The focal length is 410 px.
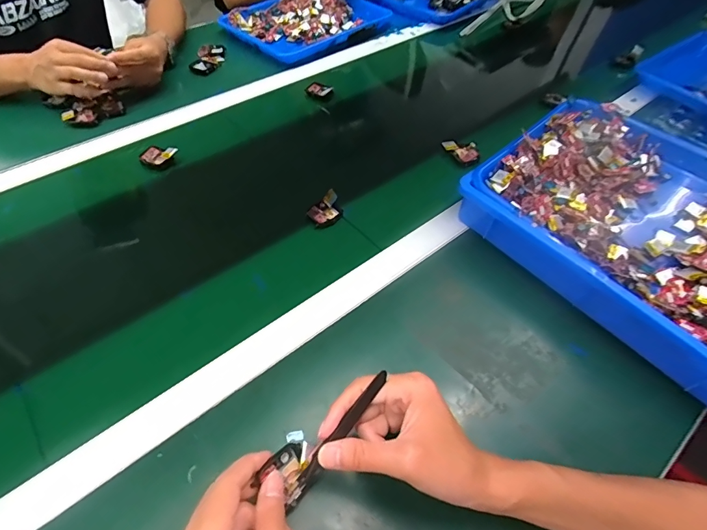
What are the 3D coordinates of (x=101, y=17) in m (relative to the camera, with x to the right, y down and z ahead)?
(-0.551, -0.542, 0.840)

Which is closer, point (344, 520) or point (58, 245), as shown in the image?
point (344, 520)

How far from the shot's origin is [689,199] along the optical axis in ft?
1.788

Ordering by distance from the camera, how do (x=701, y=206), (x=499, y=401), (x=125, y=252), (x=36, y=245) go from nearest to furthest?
(x=499, y=401)
(x=701, y=206)
(x=36, y=245)
(x=125, y=252)

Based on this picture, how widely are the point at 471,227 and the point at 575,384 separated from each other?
21.7cm

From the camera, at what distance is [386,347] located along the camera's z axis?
43.2cm

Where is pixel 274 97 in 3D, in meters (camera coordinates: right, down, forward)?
(-0.142, -0.297, 0.710)

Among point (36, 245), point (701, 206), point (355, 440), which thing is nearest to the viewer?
point (355, 440)

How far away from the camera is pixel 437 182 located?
2.306ft

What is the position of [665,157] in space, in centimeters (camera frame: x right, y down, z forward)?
(39.3, -13.7, 56.5)

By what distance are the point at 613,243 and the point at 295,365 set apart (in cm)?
39.0

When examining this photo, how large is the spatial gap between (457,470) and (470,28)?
3.135 ft

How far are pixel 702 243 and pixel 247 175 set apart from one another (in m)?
0.676

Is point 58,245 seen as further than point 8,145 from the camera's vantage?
Yes

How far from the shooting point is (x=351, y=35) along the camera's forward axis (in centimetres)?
86.6

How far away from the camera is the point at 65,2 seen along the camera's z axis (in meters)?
0.758

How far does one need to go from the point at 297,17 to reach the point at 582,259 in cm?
75.7

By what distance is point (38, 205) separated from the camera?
2.631 feet

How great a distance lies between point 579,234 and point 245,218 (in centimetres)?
60.9

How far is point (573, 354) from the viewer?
18.61 inches

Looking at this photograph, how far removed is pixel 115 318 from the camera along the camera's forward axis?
962mm

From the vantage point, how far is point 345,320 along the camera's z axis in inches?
17.14

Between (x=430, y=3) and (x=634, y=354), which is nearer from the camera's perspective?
(x=634, y=354)
